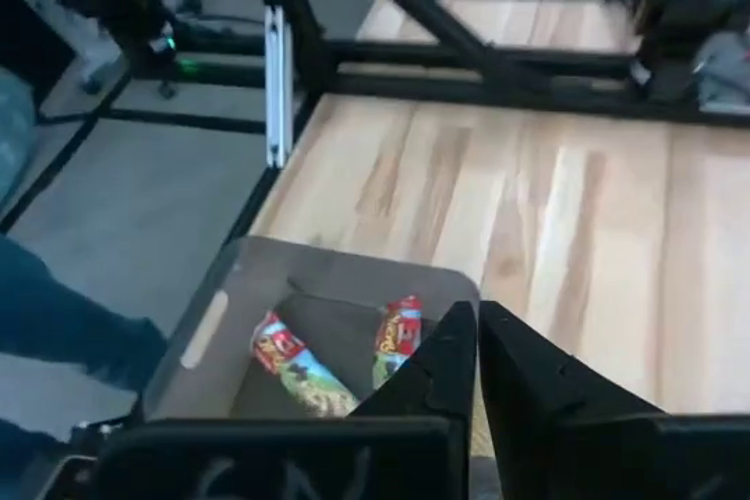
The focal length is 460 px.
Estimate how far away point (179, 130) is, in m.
1.803
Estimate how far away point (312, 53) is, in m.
0.481
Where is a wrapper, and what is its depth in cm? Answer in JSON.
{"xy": [283, 354], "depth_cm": 33.9}
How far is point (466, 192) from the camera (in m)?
0.426
